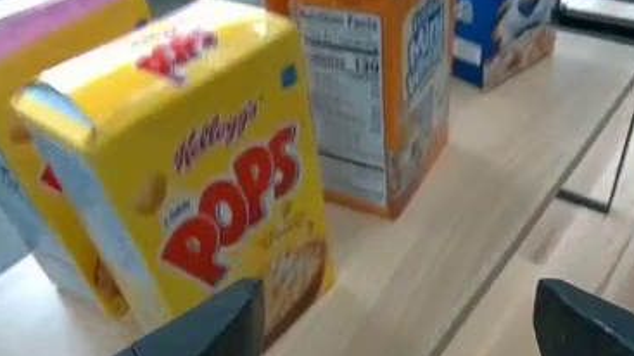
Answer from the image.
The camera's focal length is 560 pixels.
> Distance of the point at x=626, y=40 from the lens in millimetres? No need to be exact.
The distance between the lens and the point at x=626, y=40 is 638 millimeters.
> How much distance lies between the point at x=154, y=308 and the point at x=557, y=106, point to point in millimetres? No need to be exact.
Going straight from the point at x=154, y=308 to the point at x=557, y=106 covers 257 millimeters.
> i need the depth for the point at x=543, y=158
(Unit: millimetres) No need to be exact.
The distance from the camera to the point at x=543, y=158 comes out to 292 millimeters.
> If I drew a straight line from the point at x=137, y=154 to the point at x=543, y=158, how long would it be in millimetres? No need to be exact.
A string stretched from the point at x=137, y=154 to the point at x=543, y=158 would measure 221 millimeters.
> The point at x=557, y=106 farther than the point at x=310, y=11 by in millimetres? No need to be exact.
In this image, the point at x=557, y=106 is behind the point at x=310, y=11 by roughly 107 millimeters.
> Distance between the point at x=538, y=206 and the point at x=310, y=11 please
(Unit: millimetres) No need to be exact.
The straight-line distance between the point at x=538, y=206 and the point at x=310, y=11 is 142 millimeters.
